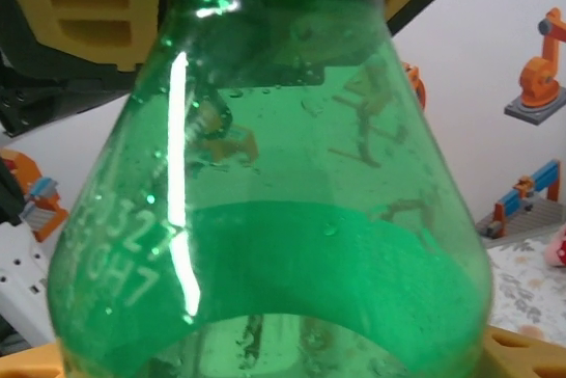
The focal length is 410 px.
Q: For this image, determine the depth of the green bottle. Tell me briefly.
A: Somewhere near 5.4 cm.
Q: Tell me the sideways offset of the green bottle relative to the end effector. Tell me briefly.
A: From here, 0.4 cm to the left.
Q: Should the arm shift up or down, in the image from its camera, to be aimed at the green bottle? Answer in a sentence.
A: The gripper should go up.
